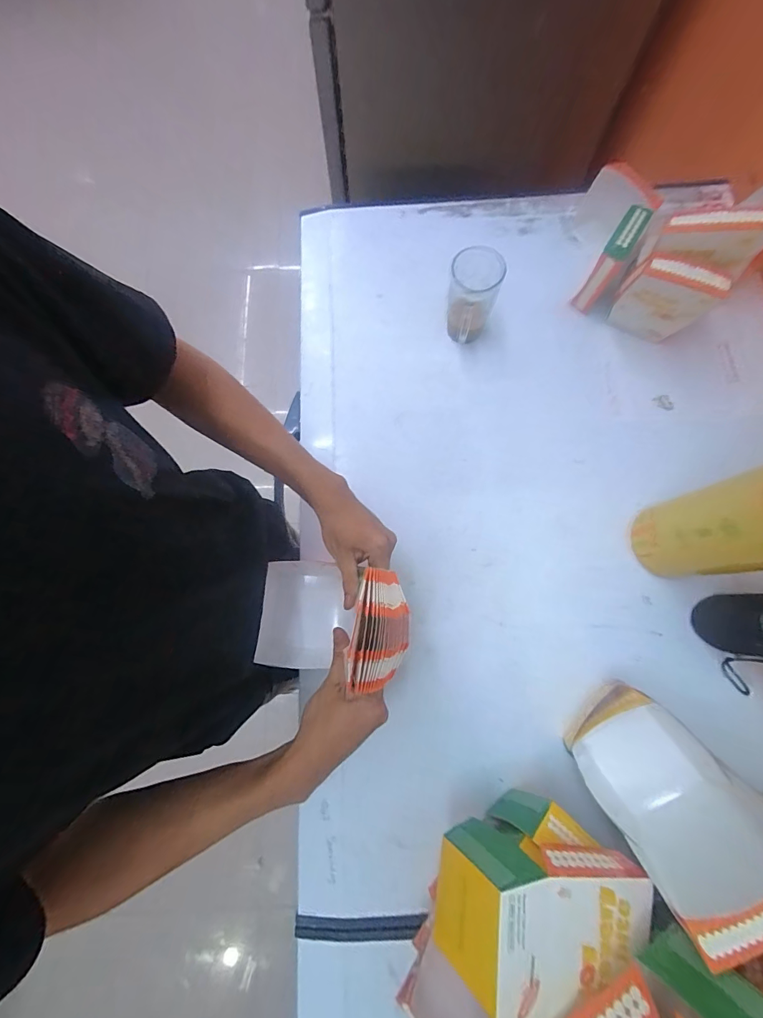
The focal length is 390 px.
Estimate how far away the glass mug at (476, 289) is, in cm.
59.9
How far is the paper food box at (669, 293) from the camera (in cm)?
57.7
